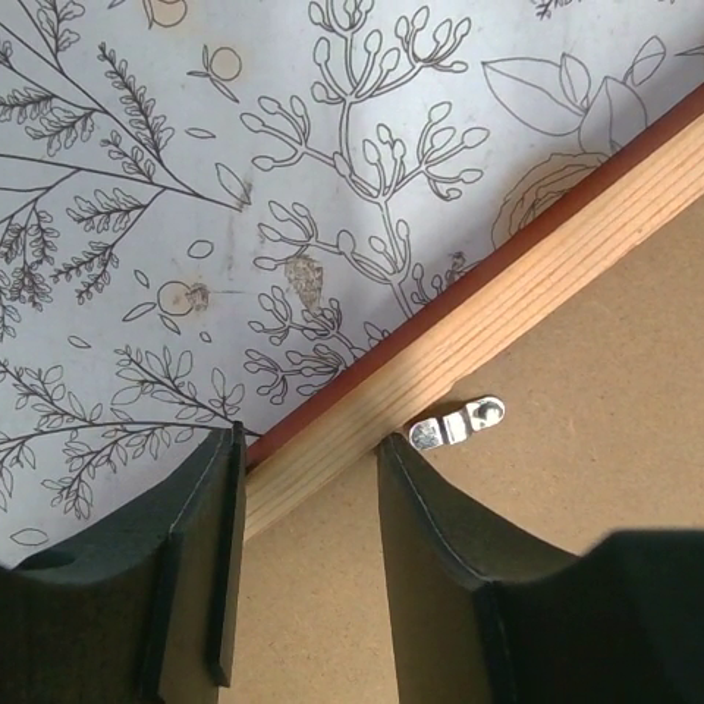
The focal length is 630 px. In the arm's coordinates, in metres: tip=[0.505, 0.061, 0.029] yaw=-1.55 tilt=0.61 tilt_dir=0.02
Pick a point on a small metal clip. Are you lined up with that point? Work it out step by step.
Small metal clip: at (437, 431)
Going straight down, the gripper lands at: (313, 438)
Offset right in the picture ≈ 0.029 m
Offset up in the picture ≈ 0.002 m
Picture right, in the arm's axes = (cos(yaw), sin(yaw)) = (cos(-1.55), sin(-1.55)) = (0.021, -1.000)
Picture up, in the arm's axes = (-sin(yaw), cos(yaw)) = (1.000, 0.021)
Move = offset right * picture right + offset up * picture up = 0.029 * (0.021, -1.000) + 0.002 * (1.000, 0.021) = (0.003, -0.029) m
New position = tip + move = (0.505, 0.061) + (0.003, -0.029) = (0.508, 0.032) m
Length of the move = sqrt(0.003^2 + (-0.029)^2) = 0.029 m
Lined up (within 0.02 m)? 0.029 >= 0.02, so no
